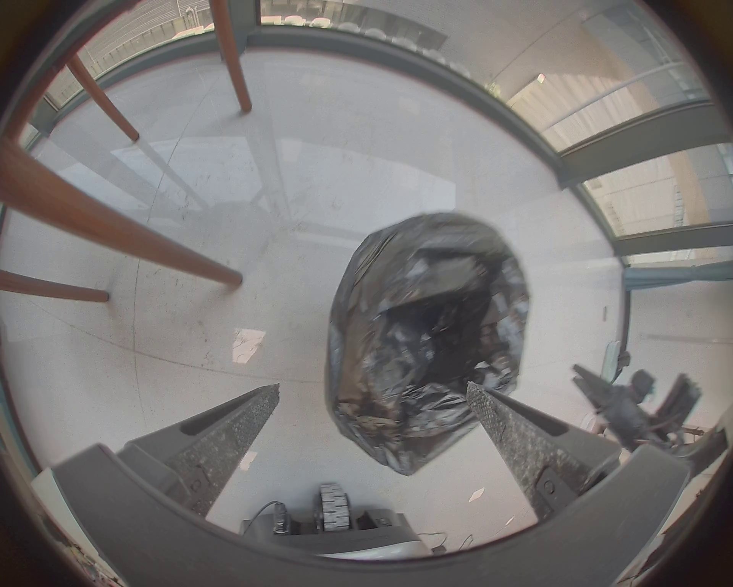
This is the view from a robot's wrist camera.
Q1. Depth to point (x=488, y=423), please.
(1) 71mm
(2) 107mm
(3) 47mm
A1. 1

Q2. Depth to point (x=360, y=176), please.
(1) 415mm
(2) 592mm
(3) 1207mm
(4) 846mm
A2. 1

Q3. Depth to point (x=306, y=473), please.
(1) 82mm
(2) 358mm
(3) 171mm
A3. 2

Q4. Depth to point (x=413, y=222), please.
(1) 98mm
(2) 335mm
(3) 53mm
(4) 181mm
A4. 4

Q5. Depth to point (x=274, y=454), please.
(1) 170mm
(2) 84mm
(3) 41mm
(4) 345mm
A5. 4

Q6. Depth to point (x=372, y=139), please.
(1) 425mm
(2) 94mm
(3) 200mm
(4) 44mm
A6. 1

